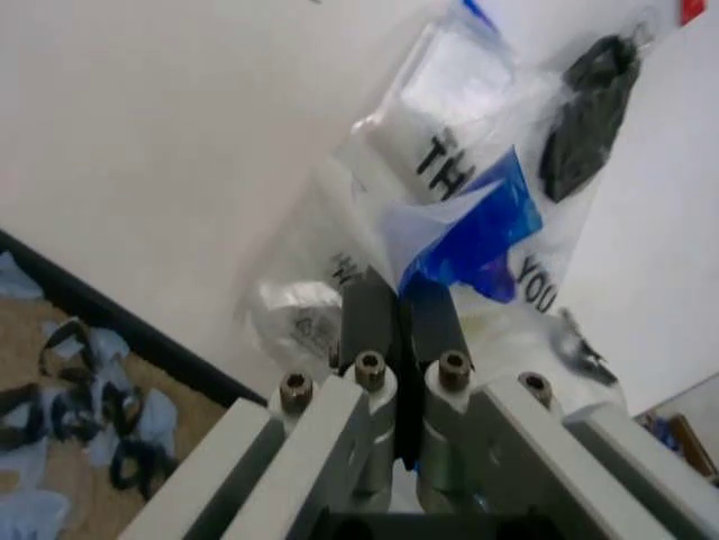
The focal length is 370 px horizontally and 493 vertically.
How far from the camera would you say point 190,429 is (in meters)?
0.527

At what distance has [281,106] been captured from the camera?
1.182 feet

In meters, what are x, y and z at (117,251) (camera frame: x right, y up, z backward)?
(-0.293, 0.018, -0.437)

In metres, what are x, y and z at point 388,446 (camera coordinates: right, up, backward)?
(0.007, -0.032, -0.089)

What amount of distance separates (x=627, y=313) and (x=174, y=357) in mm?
654

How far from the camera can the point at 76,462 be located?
1.365ft

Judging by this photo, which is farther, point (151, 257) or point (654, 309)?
point (654, 309)

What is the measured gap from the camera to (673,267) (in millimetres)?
482

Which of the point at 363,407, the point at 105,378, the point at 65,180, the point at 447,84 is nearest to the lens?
the point at 363,407

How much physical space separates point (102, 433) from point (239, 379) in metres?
0.178

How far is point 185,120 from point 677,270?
2.042 feet

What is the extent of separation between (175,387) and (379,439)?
1.761 feet

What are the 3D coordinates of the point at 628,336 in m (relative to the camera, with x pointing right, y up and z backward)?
(0.408, -0.075, -0.549)

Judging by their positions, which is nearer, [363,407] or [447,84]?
[363,407]

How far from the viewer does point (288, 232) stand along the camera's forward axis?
1.204 ft

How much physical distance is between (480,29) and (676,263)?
38.4 centimetres

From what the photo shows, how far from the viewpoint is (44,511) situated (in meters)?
0.380

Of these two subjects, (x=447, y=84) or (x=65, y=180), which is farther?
(x=65, y=180)

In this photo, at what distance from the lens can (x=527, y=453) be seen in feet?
0.208

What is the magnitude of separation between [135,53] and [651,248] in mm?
608

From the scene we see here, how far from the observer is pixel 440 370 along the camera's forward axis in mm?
87

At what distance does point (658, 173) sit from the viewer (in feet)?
1.355

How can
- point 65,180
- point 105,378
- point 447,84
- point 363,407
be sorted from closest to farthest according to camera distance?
point 363,407 < point 447,84 < point 65,180 < point 105,378
